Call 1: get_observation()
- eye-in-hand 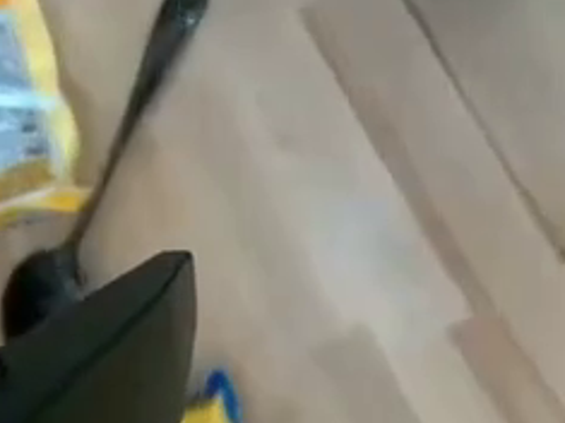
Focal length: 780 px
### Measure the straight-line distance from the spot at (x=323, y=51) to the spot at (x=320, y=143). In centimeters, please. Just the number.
4.1

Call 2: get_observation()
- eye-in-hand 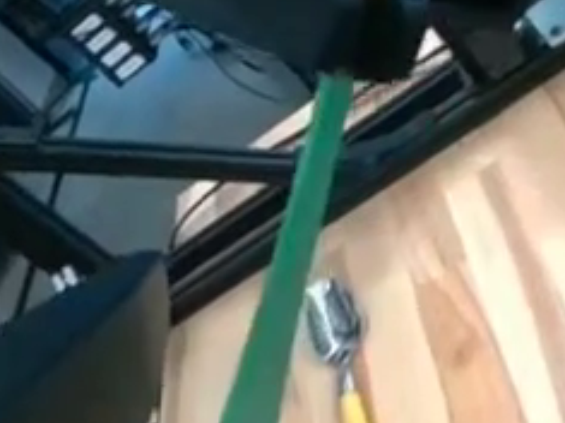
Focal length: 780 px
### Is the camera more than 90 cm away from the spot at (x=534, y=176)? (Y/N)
N

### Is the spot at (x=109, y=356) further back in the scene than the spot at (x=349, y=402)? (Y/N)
N

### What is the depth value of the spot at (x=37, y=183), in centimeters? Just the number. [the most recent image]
61.8

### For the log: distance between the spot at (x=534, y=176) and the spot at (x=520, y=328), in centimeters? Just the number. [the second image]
11.4

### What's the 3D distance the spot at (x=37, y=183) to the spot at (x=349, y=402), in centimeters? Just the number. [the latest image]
29.8

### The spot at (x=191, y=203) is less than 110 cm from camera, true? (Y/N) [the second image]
Y

